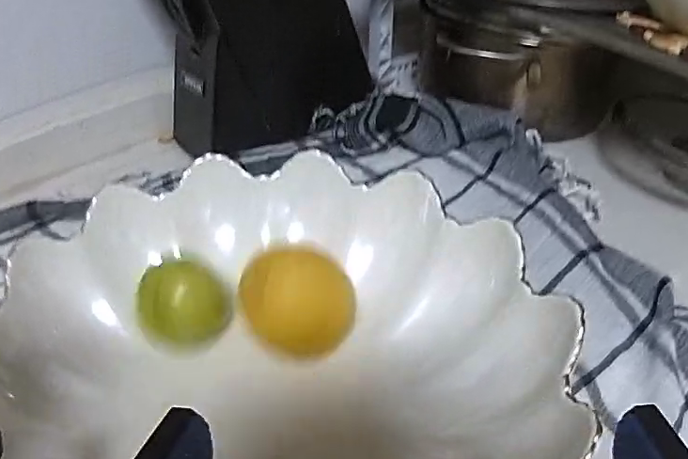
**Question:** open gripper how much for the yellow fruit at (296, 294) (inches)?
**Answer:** Maybe 2.4 inches.

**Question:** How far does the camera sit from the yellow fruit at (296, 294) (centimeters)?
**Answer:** 28.0 centimeters or so.

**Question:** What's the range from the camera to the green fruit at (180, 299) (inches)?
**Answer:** I'd estimate 11.0 inches.

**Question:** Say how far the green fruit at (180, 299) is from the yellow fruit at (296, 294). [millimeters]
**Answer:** Straight line: 62 millimeters.

